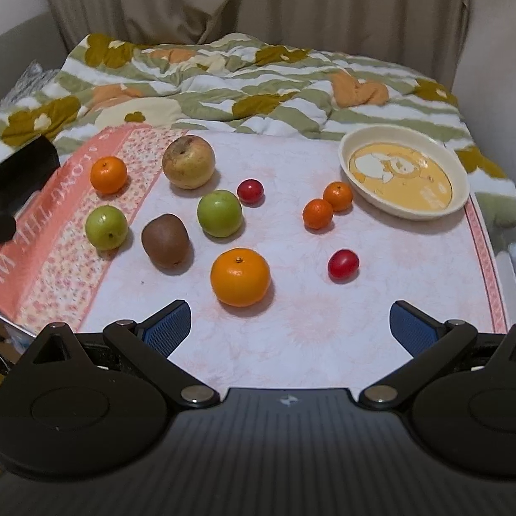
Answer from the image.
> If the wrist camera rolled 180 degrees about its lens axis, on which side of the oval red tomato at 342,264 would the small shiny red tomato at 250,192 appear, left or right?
right
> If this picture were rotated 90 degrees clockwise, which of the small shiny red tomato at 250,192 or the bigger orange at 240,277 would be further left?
the bigger orange
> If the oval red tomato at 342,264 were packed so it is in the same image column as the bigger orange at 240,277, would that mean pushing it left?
yes
